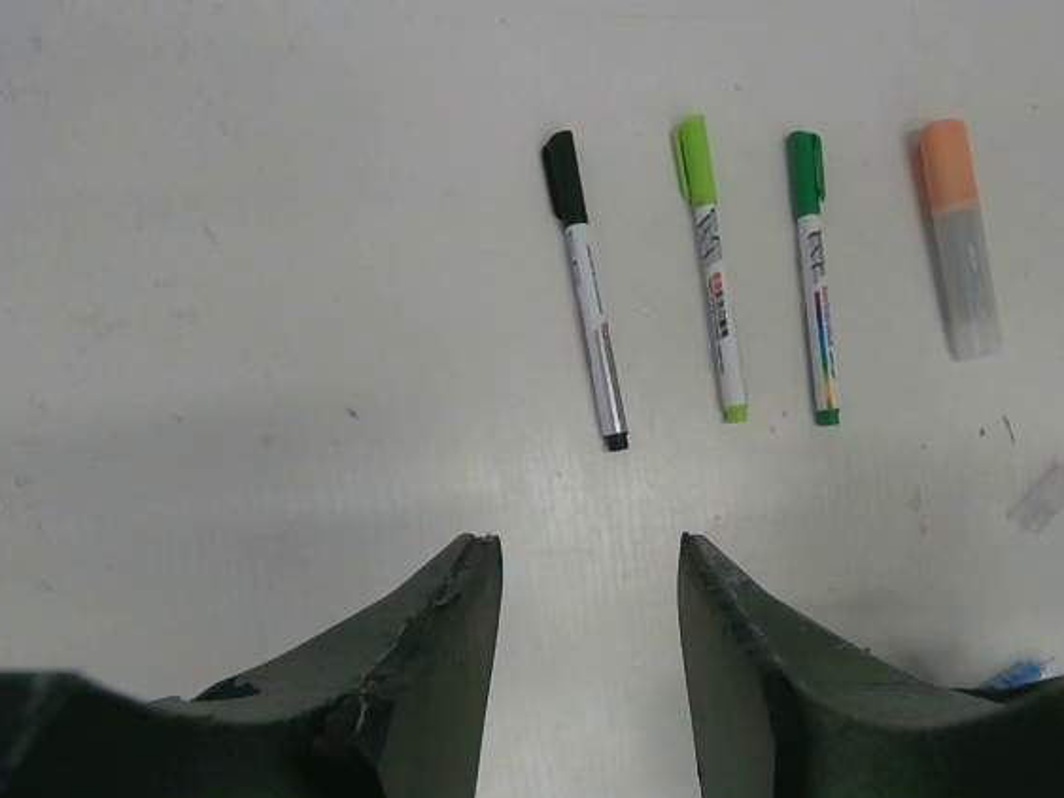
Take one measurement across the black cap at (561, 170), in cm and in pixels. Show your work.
Real size ≈ 4.0 cm
Opposite edges: (555, 134), (571, 223)
Size in the image = √((571 - 555)² + (223 - 134)²) = 90 px
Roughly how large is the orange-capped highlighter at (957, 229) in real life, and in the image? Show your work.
Real size ≈ 11.5 cm
Opposite edges: (940, 122), (978, 355)
Size in the image = √((978 - 940)² + (355 - 122)²) = 236 px
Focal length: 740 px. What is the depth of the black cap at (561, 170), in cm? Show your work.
Depth = focal length × real size / size in the image = 740 × 4.0 / 90 = 32.9 cm
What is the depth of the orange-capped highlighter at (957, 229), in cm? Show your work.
Depth = focal length × real size / size in the image = 740 × 11.5 / 236 = 36.1 cm
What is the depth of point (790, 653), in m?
0.086
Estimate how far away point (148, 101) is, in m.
0.293
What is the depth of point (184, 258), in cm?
29.3
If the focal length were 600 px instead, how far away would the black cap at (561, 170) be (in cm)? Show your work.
Depth = focal length × real size / size in the image = 600 × 4.0 / 90 = 26.7 cm
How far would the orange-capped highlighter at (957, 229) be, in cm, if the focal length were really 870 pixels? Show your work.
Depth = focal length × real size / size in the image = 870 × 11.5 / 236 = 42.4 cm
